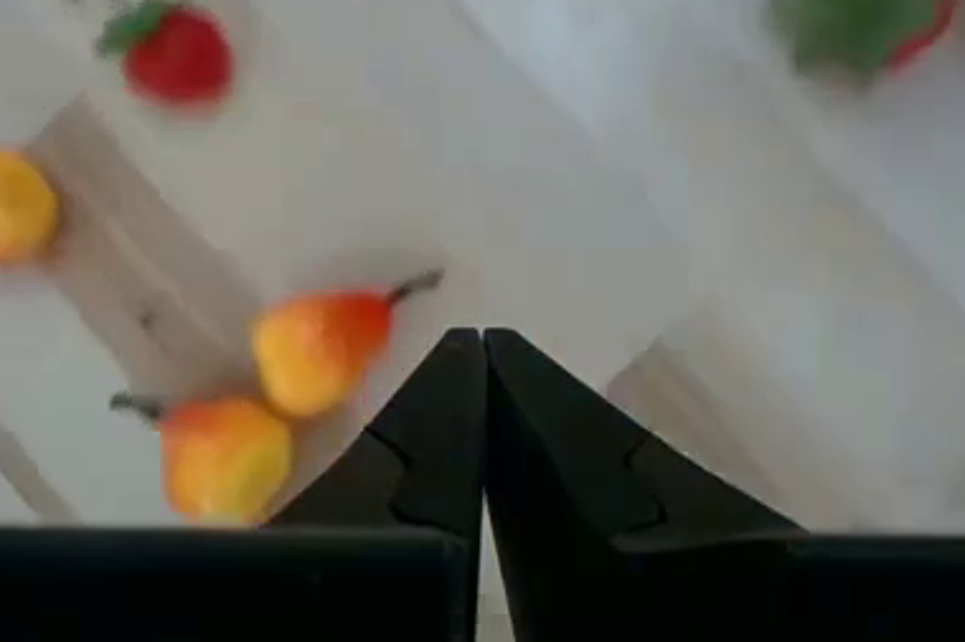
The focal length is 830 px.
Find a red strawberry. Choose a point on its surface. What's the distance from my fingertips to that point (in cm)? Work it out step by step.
Where the fingertips would meet: at (484, 360), depth: about 10.9 cm
Red strawberry: at (163, 36), depth: about 21.0 cm
Forward = object depth - fingertip depth = 21.0 - 10.9 = 10.1 cm
Right of the fingertips: about -7.2 cm
Down from the fingertips: about -6.5 cm
Total distance = sqrt(forward^2 + right^2 + down^2) = sqrt(10.1^2 + (-7.2)^2 + (-6.5)^2) = 14.0 cm
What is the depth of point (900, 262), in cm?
21.2
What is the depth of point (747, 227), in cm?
21.5
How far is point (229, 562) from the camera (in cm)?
3.4
